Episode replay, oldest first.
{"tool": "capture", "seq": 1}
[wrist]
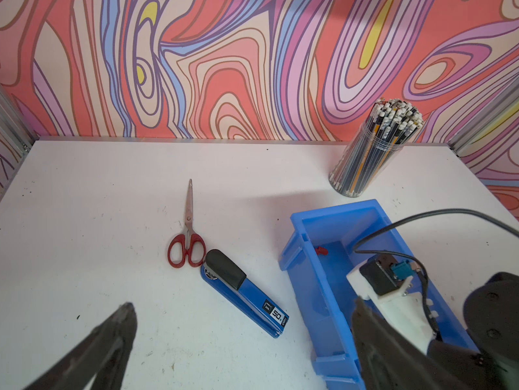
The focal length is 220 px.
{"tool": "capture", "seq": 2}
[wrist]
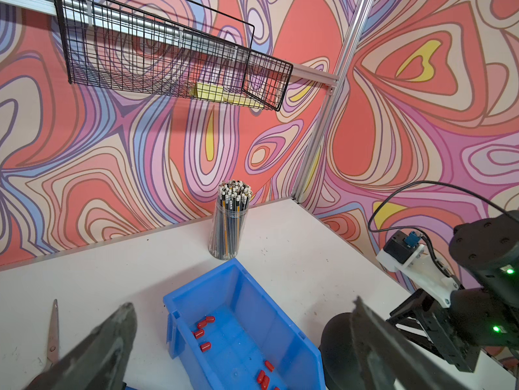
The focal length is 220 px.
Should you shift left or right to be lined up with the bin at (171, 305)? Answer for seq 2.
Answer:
Left.
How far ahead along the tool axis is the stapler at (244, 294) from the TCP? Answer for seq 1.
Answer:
Around 0.150 metres.
